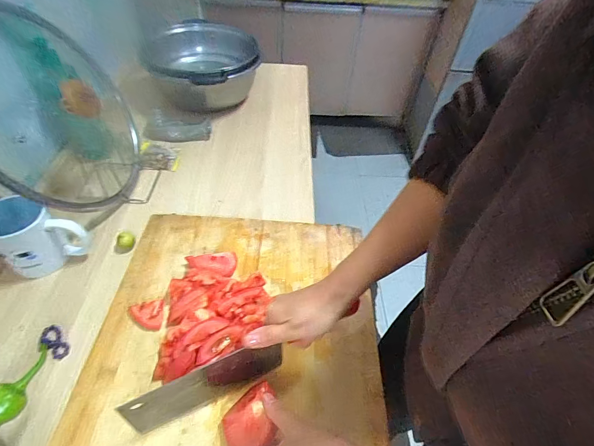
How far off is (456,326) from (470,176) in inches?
3.64

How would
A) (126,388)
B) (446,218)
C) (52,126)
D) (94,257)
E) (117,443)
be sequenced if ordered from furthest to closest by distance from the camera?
1. (52,126)
2. (94,257)
3. (126,388)
4. (117,443)
5. (446,218)

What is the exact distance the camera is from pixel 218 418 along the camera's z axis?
37.9 cm

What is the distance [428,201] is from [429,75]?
6.380 feet

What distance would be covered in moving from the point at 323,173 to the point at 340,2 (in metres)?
0.806

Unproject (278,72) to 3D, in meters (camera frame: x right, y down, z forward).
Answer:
(-0.050, -0.417, 0.924)

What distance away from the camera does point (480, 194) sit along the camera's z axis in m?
0.190

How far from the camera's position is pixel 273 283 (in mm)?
499

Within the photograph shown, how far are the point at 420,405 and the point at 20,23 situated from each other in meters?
0.773

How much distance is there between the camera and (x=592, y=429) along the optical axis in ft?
0.405

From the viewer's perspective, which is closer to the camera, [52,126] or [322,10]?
[52,126]

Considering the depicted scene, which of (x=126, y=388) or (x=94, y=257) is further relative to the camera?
(x=94, y=257)

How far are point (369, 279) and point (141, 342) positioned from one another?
0.995ft

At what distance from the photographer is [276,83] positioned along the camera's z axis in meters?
0.909

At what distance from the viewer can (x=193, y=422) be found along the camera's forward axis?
14.72 inches

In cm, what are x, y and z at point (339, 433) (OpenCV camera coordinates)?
(4.8, 24.0, 38.1)

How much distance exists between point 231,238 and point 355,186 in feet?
4.409

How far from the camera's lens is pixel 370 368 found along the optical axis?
1.401 ft

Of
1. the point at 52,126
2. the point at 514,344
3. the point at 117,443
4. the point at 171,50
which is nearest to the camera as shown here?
the point at 514,344

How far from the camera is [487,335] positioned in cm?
14.8

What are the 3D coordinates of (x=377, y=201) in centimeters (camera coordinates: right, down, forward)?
(43.1, -11.7, 179.6)

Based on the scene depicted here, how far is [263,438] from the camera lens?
0.333 meters

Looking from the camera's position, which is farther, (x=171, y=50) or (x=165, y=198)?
(x=171, y=50)
